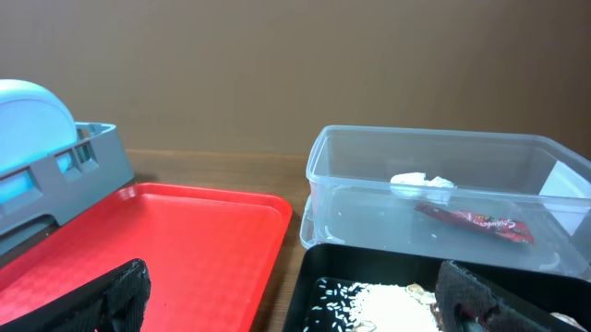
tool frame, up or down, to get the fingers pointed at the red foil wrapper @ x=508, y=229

Down

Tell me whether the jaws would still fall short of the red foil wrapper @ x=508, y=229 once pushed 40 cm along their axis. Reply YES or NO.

NO

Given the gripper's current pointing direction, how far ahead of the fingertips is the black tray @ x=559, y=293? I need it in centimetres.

About 13.1 cm

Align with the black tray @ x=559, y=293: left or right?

Right

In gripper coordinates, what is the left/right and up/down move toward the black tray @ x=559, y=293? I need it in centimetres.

24.5 cm right; 15.1 cm down

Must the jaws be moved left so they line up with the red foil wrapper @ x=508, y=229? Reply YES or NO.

NO

